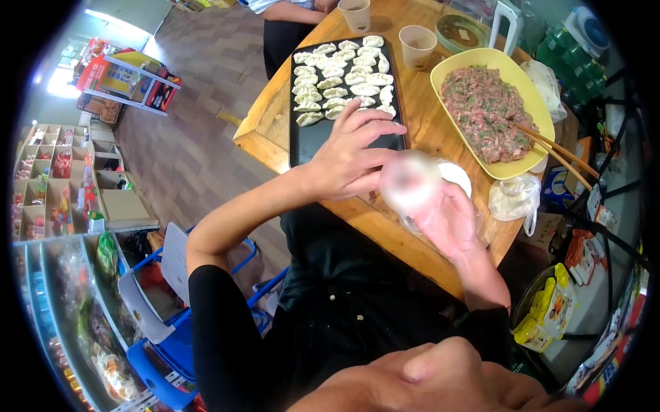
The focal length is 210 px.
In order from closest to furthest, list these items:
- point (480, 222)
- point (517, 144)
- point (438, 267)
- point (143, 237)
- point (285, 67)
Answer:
point (517, 144), point (480, 222), point (438, 267), point (285, 67), point (143, 237)

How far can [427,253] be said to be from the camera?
1.223 feet

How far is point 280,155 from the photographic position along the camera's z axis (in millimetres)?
436

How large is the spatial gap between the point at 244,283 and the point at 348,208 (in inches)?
46.20

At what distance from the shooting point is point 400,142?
0.364m

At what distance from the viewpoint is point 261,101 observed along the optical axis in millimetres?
443

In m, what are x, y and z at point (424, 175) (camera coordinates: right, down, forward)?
(0.122, -0.047, 0.269)

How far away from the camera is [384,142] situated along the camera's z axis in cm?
37.1

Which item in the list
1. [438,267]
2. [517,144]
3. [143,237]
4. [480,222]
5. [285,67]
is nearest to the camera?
[517,144]

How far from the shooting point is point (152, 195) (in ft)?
4.687

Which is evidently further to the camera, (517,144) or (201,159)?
(201,159)

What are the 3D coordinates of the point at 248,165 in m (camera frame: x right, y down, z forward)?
(-0.511, -0.261, 1.155)

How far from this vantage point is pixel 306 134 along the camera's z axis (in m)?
0.415

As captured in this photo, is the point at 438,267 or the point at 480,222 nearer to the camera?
the point at 480,222

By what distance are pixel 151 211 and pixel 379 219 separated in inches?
81.45

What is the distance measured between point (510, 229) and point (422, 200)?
0.835 feet

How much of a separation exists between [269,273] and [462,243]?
1146 millimetres

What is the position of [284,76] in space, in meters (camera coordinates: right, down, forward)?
(-0.122, -0.323, 0.426)

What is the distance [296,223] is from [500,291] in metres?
0.429

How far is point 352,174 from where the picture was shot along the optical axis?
244 millimetres

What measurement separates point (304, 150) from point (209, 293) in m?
0.315

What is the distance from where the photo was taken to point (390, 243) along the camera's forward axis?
389 millimetres

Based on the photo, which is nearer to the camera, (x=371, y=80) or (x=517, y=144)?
(x=517, y=144)
